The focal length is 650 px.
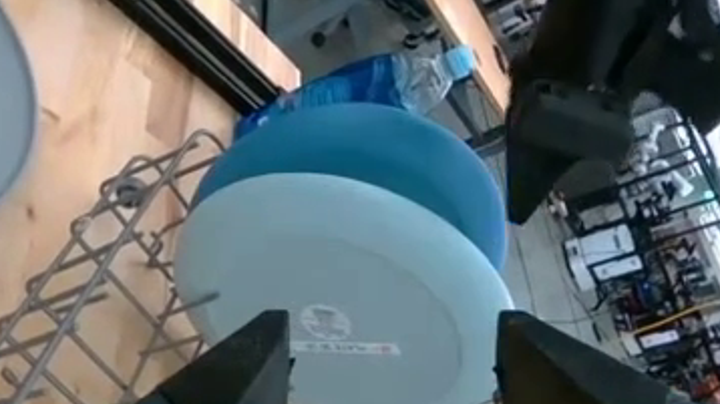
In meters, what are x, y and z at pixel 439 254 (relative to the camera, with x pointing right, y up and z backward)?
(0.053, -0.035, -0.436)

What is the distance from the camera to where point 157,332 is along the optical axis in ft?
1.708

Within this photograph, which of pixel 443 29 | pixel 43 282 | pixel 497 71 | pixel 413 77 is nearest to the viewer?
pixel 43 282

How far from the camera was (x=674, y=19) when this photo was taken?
13.52 inches

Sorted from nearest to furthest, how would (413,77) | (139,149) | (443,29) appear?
(139,149) → (413,77) → (443,29)

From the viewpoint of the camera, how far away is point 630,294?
528.8cm

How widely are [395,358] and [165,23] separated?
43.3cm

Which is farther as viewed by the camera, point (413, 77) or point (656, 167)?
point (656, 167)

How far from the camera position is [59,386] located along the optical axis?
0.420m

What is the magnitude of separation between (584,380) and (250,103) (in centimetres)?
73.1

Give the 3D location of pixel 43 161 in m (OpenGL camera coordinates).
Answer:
(-0.245, 0.031, -0.492)

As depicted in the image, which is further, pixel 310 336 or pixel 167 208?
pixel 167 208

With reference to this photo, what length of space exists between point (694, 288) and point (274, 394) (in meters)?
5.643

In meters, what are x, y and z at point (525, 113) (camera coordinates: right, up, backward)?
(0.079, 0.042, -0.314)

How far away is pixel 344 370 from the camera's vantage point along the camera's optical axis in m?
0.502

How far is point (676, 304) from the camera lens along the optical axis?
16.842ft

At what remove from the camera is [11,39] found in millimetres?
508

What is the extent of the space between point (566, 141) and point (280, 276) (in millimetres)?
233

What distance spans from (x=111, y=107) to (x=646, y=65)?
1.451 ft

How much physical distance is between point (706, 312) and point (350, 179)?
17.486 feet

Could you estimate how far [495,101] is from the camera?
9.011 feet

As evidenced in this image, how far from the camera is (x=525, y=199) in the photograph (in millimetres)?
392
